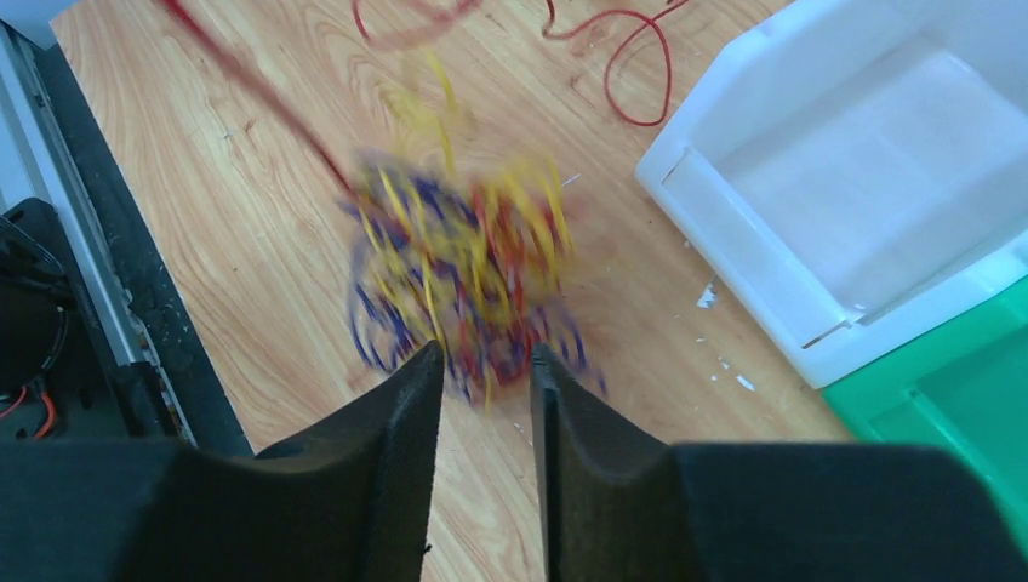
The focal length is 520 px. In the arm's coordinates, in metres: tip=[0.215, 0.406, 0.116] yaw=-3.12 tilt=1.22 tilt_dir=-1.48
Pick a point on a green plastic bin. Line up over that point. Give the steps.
Green plastic bin: at (894, 391)
Spot straight below the gripper: (536, 404)
Gap right in the picture ≈ 0.131 m
Gap up in the picture ≈ -0.005 m (measured parallel to the ground, though from here the point appears above the landing spot)
Picture right, in the arm's axes = (cos(yaw), sin(yaw)) = (cos(-3.12), sin(-3.12)) = (-1.000, -0.022)
Picture up, in the arm's axes = (-sin(yaw), cos(yaw)) = (0.022, -1.000)
Move = gap right * picture right + gap up * picture up = 0.131 * (-1.000, -0.022) + (-0.005) * (0.022, -1.000) = (-0.131, 0.002) m
New position = tip + move = (0.215, 0.406) + (-0.131, 0.002) = (0.084, 0.408) m
Length of the move = sqrt((-0.131)^2 + 0.002^2) = 0.131 m
Lined up to begin with (within 0.02 m)? 0.131 >= 0.02, so no
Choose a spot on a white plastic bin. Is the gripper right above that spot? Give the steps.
White plastic bin: at (833, 169)
Spot straight below the gripper: (536, 404)
Gap right in the picture ≈ 0.148 m
Gap up in the picture ≈ 0.109 m
Picture right, in the arm's axes = (cos(yaw), sin(yaw)) = (cos(-3.12), sin(-3.12)) = (-1.000, -0.022)
Picture up, in the arm's axes = (-sin(yaw), cos(yaw)) = (0.022, -1.000)
Move = gap right * picture right + gap up * picture up = 0.148 * (-1.000, -0.022) + 0.109 * (0.022, -1.000) = (-0.146, -0.112) m
New position = tip + move = (0.215, 0.406) + (-0.146, -0.112) = (0.069, 0.294) m
Length of the move = sqrt((-0.146)^2 + (-0.112)^2) = 0.184 m
Lined up (within 0.02 m)? 0.184 >= 0.02, so no
